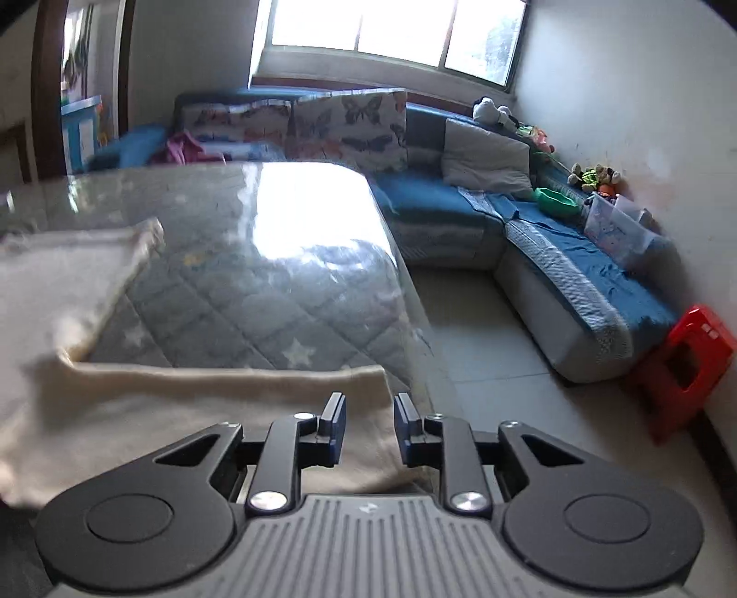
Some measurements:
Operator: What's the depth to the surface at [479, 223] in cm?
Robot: In this image, the depth of the surface at [479, 223] is roughly 147.2 cm.
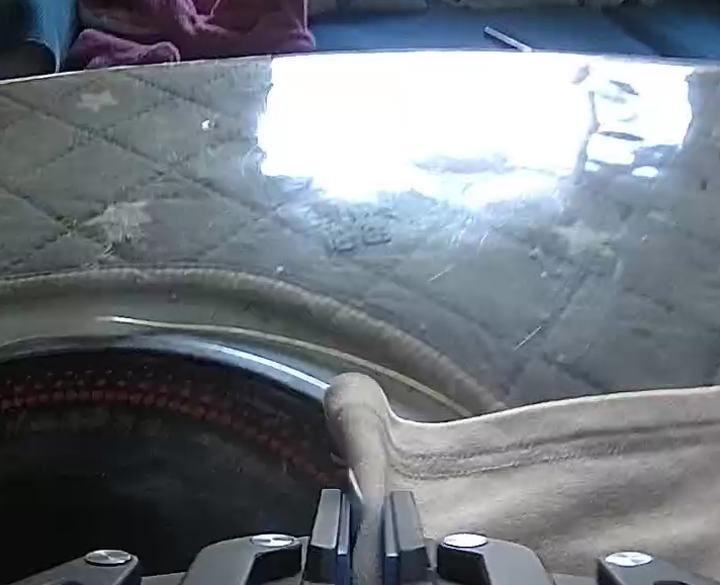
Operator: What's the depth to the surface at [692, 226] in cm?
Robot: In this image, the depth of the surface at [692, 226] is roughly 29.2 cm.
